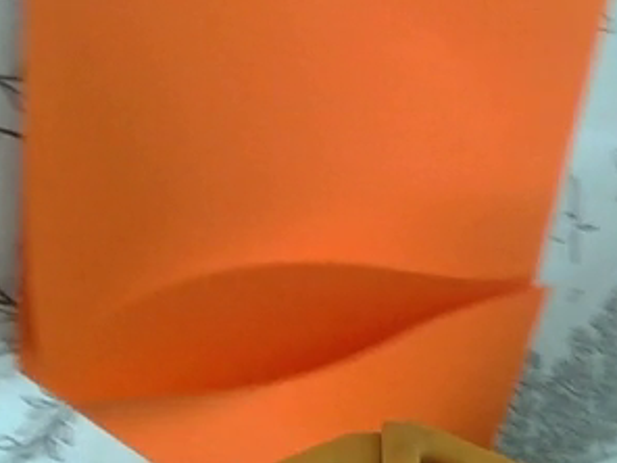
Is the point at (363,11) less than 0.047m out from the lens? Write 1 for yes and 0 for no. 0
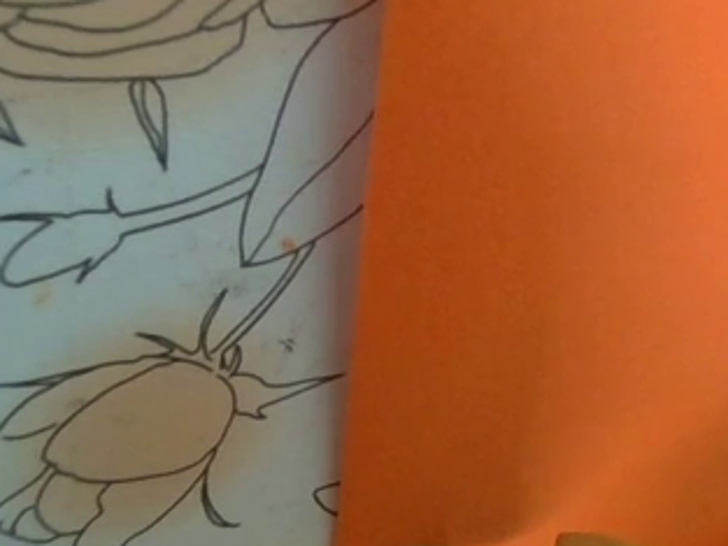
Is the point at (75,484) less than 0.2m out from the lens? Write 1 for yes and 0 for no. 1
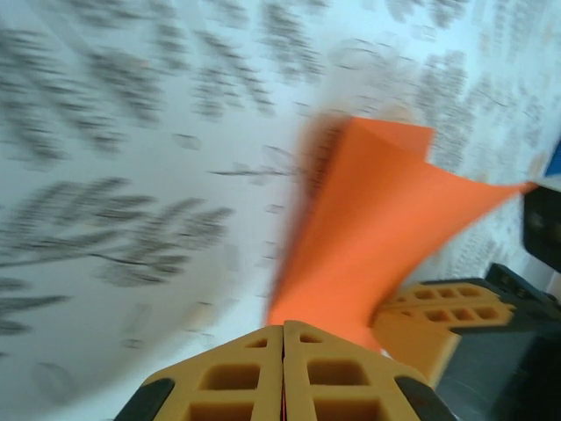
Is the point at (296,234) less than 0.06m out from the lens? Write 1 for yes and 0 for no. 0
